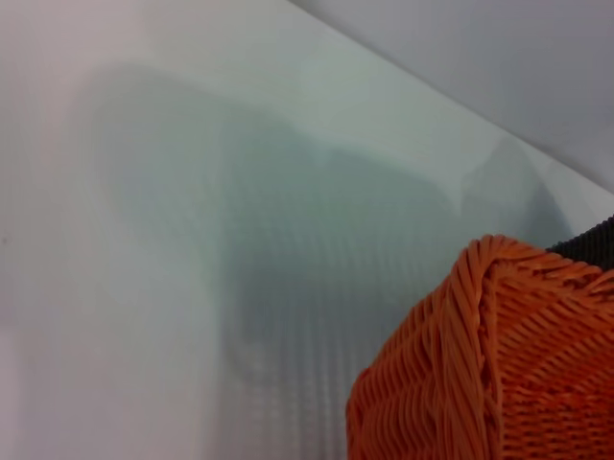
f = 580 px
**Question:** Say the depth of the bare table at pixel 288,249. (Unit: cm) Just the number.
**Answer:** 32.5

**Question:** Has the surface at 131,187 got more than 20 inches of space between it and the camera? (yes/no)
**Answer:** No.

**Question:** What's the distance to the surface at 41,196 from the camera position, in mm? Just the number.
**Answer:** 235

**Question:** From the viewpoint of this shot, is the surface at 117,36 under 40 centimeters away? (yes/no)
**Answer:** Yes.

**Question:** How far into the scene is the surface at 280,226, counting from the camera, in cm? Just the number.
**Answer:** 32.6

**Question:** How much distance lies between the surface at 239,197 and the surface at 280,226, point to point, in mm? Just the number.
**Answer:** 30

